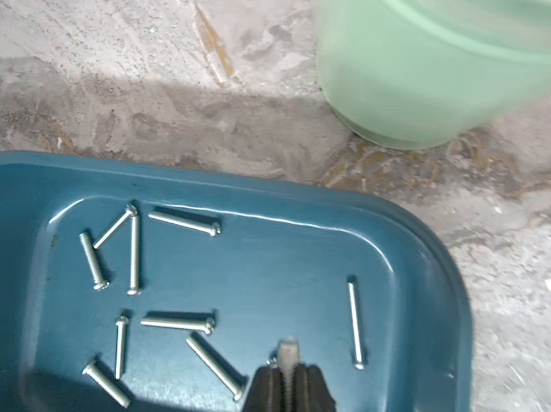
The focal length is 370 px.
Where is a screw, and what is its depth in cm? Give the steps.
Location: (101, 283)
Edge pixels: (86, 231), (102, 288)
Span in the image = sqrt((102 - 86)^2 + (288 - 231)^2) = 59 px
Physical span: about 3.4 cm
Depth = focal length * physical span / span in the image = 370 * 3.4 / 59 = 21.3 cm
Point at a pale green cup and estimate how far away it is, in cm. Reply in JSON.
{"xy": [489, 39], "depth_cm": 7.5}
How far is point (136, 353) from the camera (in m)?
0.219
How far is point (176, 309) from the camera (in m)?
0.219
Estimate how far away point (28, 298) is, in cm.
22.0
